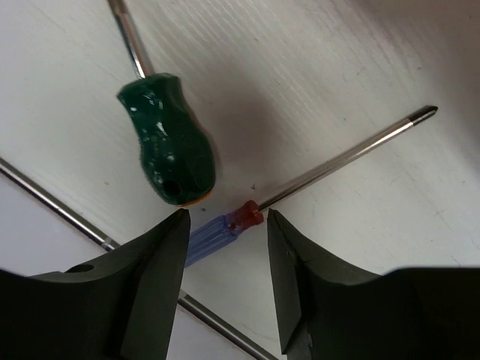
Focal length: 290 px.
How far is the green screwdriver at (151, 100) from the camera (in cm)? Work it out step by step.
Real span ≈ 2.8 cm
Opposite edges: (126, 110), (181, 90)
Span in pixels = √((181 - 126)² + (110 - 90)²) = 59 px
Distance from the camera = focal length × real span / span in pixels = 290 × 2.8 / 59 = 13.8 cm
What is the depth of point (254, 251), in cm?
18.8
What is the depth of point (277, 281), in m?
0.115
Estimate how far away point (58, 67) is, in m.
0.145
